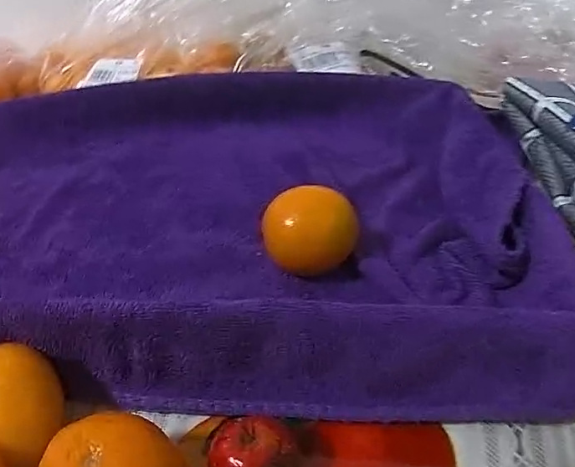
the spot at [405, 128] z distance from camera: 283 mm
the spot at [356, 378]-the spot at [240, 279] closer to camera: the spot at [356, 378]
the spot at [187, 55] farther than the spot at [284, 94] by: 55 mm
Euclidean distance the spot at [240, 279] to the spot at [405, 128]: 146 mm
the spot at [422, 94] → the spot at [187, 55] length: 170 mm
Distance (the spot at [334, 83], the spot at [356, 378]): 208 mm
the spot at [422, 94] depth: 289 mm
